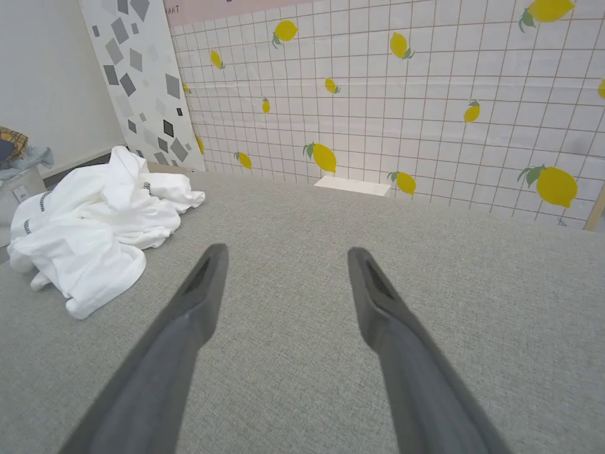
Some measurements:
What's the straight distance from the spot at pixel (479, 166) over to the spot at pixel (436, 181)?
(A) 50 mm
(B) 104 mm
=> B
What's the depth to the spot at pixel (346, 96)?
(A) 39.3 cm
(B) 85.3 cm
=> B
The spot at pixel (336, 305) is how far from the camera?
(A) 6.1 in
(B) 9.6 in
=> B
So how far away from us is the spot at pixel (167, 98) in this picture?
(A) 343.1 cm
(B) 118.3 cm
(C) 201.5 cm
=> B
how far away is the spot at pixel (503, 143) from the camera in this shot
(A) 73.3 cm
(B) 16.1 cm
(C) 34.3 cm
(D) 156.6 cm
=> A
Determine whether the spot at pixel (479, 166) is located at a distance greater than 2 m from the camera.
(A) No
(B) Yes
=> A
